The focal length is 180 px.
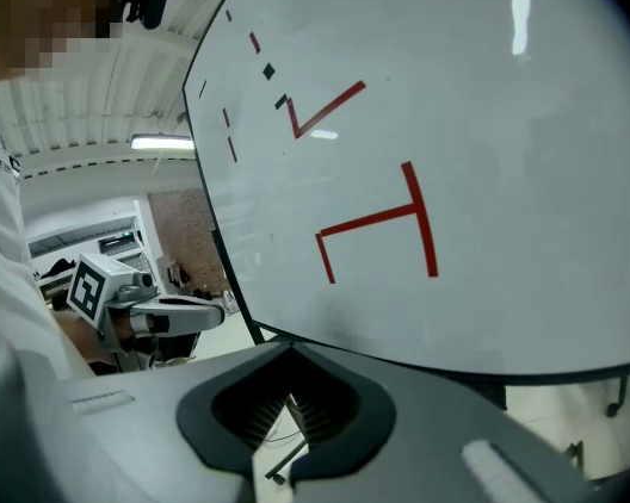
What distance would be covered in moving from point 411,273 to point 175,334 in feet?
0.895

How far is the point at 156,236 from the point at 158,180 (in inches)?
124.29

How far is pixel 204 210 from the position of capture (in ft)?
11.556

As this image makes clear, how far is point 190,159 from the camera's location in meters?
2.504

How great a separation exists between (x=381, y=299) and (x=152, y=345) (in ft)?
1.028

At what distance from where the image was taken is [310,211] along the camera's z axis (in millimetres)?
260

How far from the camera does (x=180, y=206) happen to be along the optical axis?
372.1cm

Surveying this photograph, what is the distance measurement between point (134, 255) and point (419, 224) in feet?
7.909

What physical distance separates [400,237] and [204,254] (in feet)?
14.983

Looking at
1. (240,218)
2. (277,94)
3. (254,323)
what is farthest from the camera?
(254,323)

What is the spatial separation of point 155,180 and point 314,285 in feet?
10.540

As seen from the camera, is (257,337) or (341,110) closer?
(341,110)

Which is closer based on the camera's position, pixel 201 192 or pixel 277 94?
pixel 277 94

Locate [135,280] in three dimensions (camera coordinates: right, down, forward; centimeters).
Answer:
(-22.9, 3.9, 16.5)

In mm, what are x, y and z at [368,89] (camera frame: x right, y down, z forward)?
(62, -173, 154)

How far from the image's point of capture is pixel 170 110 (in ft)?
4.313

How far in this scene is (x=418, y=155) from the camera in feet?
0.506

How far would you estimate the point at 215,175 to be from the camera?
41.1 cm

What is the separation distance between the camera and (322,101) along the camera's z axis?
0.188m

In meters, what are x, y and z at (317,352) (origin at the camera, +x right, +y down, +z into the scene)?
(0.003, 0.056, 0.093)

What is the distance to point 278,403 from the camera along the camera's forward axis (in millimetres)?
88

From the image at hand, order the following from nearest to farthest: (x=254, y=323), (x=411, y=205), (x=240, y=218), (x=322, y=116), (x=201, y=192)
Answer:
(x=411, y=205), (x=322, y=116), (x=240, y=218), (x=254, y=323), (x=201, y=192)

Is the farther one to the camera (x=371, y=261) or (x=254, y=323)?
(x=254, y=323)
